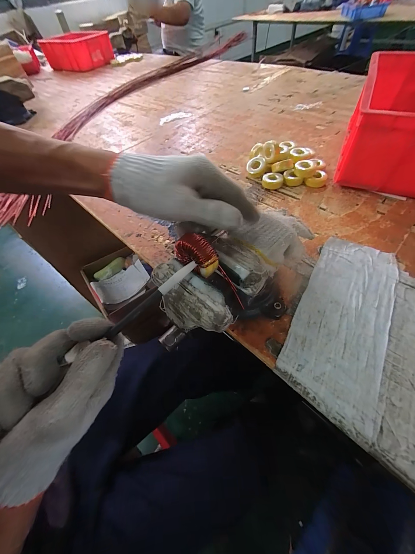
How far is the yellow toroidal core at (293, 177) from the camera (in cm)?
53.2
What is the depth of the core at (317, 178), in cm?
52.0
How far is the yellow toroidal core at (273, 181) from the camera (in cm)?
53.6
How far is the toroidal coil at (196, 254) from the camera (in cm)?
23.5
